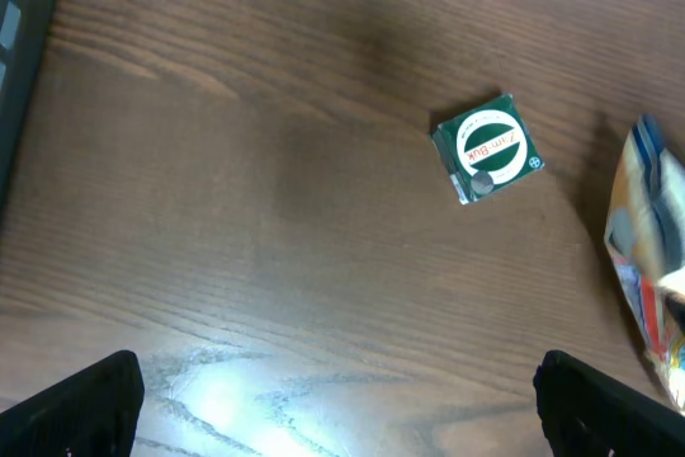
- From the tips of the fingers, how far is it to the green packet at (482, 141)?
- 25.7cm
